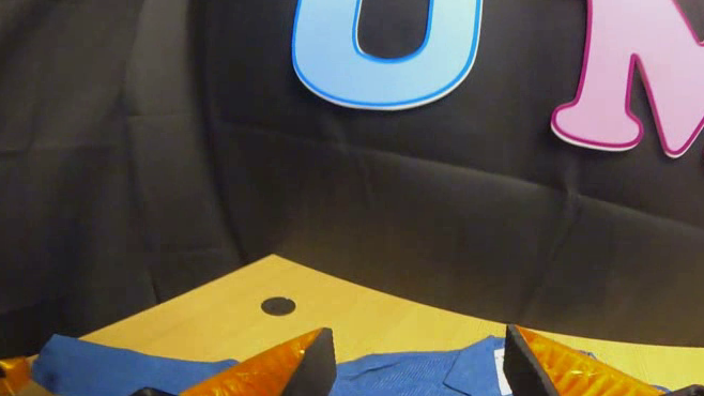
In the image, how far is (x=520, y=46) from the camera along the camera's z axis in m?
0.353

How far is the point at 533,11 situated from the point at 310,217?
19.77 inches

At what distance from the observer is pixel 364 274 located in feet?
1.936

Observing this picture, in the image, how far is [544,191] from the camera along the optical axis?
39.0 cm

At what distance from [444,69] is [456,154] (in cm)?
13.2

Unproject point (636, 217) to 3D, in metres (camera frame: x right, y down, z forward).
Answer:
(0.356, 0.029, 0.327)

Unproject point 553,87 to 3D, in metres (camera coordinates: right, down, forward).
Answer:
(0.239, -0.157, 0.347)

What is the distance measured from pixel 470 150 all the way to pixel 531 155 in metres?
0.081

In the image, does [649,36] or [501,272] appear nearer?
[649,36]

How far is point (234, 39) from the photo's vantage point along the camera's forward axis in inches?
20.62

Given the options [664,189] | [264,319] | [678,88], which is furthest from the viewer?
[264,319]

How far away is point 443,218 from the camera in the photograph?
1.567ft

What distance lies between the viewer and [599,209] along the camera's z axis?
354 mm

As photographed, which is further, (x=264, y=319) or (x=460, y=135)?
(x=264, y=319)

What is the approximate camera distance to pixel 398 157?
48.3cm

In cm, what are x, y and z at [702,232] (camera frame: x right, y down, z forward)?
(45.1, 5.2, 27.1)

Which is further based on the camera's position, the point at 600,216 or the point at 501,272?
the point at 501,272

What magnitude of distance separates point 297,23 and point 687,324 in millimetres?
827

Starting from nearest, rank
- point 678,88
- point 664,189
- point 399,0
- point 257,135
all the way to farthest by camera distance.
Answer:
1. point 678,88
2. point 664,189
3. point 399,0
4. point 257,135

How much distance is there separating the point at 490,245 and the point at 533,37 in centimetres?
32.7

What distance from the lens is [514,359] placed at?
117mm

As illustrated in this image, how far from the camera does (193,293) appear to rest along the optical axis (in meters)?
0.542

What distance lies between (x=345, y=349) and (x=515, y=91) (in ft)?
1.450
